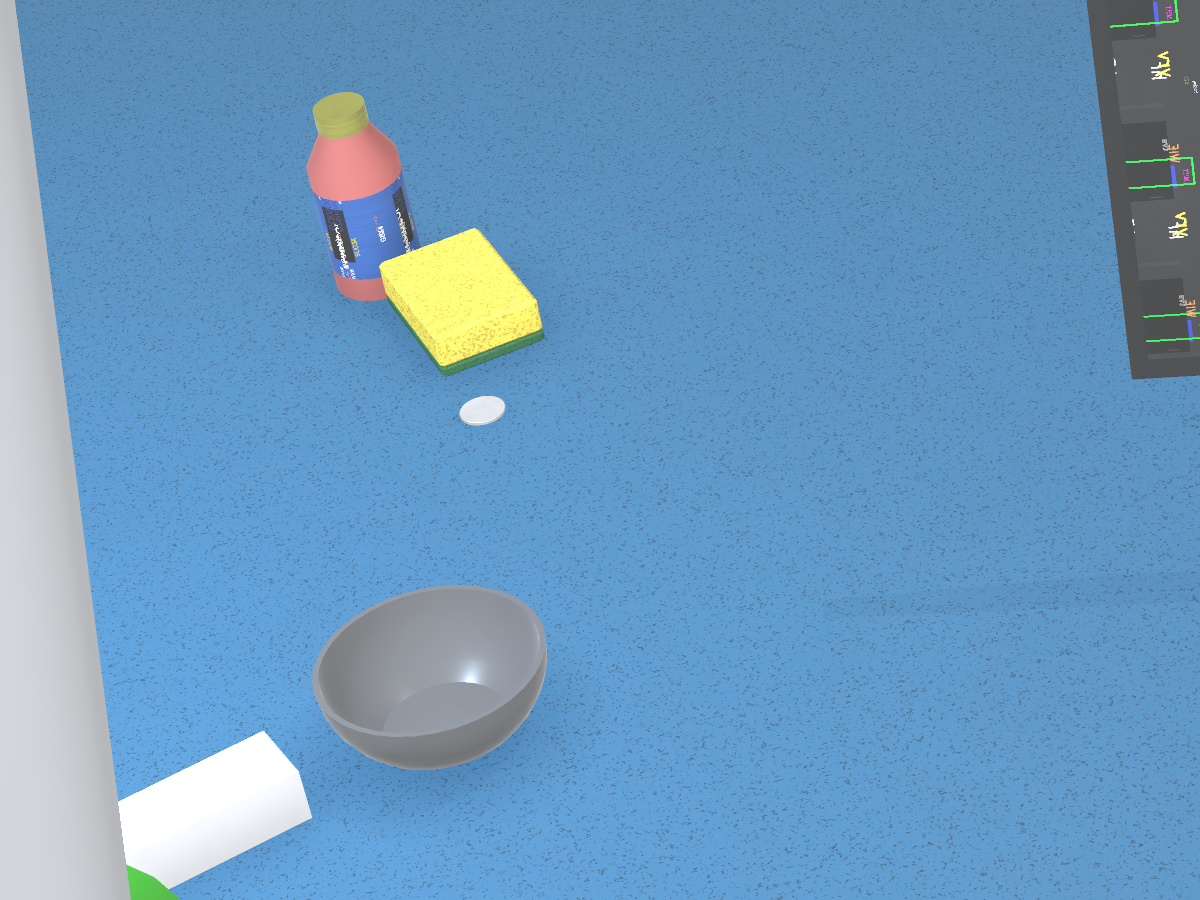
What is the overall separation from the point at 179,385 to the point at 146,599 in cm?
20.1

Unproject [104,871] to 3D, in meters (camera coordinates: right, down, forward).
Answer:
(-0.191, 0.163, 1.460)

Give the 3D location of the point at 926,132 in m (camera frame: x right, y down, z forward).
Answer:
(0.194, -0.188, 2.242)

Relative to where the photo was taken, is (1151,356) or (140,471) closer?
(1151,356)

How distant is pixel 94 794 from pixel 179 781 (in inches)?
15.08

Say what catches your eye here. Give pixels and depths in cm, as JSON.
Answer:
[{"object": "bowl", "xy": [432, 675], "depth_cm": 188.8}, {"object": "sponge", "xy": [461, 302], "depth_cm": 213.0}]

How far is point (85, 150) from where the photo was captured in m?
2.409

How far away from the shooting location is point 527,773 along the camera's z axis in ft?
5.991

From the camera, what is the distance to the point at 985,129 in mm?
2233

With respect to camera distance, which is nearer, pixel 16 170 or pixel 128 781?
pixel 16 170

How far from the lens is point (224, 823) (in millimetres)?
1801

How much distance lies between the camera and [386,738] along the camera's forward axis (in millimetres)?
1796

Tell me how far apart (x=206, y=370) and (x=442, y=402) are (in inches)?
6.16

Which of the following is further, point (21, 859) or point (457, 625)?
point (457, 625)

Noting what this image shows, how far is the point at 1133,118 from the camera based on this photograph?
1.706 meters

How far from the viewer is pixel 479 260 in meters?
2.163

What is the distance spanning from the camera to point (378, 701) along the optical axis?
1876mm

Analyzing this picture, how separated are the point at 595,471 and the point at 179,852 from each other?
349mm
